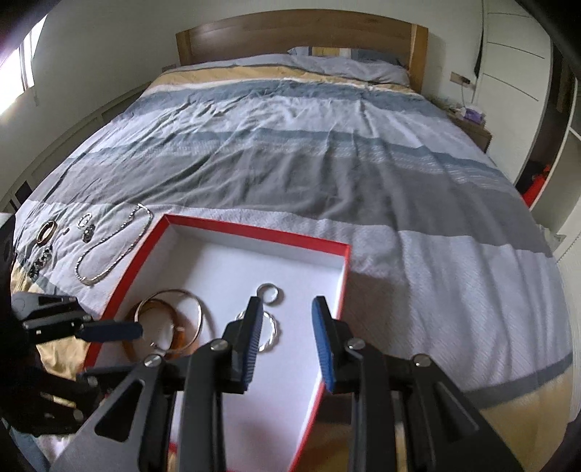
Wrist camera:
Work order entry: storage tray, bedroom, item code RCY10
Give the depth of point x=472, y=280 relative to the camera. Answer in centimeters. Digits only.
18.4
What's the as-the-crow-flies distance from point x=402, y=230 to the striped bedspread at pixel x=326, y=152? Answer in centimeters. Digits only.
19.6
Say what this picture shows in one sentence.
It shows black gripper fingers over a white, red-rimmed container of ring-shaped items on a striped bed.
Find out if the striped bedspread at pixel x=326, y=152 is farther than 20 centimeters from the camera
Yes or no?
yes
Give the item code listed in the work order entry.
The item code is RCY10.
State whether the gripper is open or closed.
The gripper looks open, with a gap between its two black fingers.
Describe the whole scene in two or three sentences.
A bed with a wooden headboard is covered in a bedspread with grey, white and tan stripes. A white tray with a red rim sits on it, holding a few ring-shaped items that look like bracelets, while a chain and other small jewellery-like items lie on the bed to its left. Black mechanical parts reach into view from the bottom and left edges.
